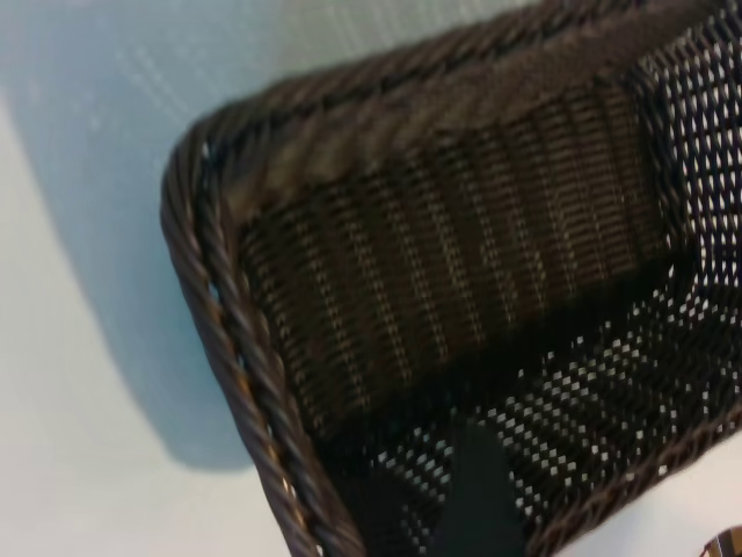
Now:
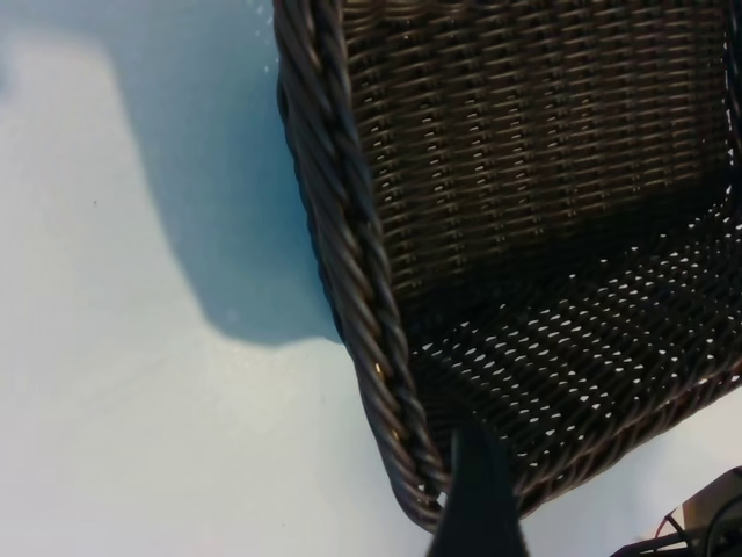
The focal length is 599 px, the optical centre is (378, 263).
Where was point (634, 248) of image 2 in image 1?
[580, 340]
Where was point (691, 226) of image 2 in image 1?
[636, 313]
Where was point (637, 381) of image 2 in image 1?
[563, 485]
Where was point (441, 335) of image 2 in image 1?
[395, 443]
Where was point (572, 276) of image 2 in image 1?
[520, 373]
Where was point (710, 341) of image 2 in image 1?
[637, 438]
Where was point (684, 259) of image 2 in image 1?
[627, 347]
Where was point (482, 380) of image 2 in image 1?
[430, 486]
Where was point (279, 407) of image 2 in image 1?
[252, 524]
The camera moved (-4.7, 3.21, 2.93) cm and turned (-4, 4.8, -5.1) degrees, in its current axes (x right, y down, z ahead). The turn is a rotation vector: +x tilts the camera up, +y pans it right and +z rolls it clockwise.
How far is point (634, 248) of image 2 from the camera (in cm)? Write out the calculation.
Same point in image 1: (580, 340)
Lens distortion: small
With the camera's turn undone = (580, 340) rotated by (4, -4.8, 5.1) degrees = (519, 311)
Disparity in x = 519 − 634 = -115 px
Pixels from centre = 519 − 378 = 141 px
Depth = (focal length × move right − pixels from centre × move ahead) ÷ disparity = (599 × (-4.7) − 141 × 2.93) ÷ (-115) = (-2815.3 − 413.13) ÷ (-115) = -3228.43 ÷ (-115) = 28.1 cm
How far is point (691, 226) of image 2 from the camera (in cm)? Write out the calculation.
Same point in image 1: (636, 313)
Lens distortion: small
With the camera's turn undone = (636, 313) rotated by (4, -4.8, 5.1) degrees = (574, 290)
Disparity in x = 574 − 691 = -117 px
Pixels from centre = 574 − 378 = 196 px
Depth = (focal length × move right − pixels from centre × move ahead) ÷ disparity = (599 × (-4.7) − 196 × 2.93) ÷ (-117) = (-2815.3 − 574.28) ÷ (-117) = -3389.58 ÷ (-117) = 29.0 cm
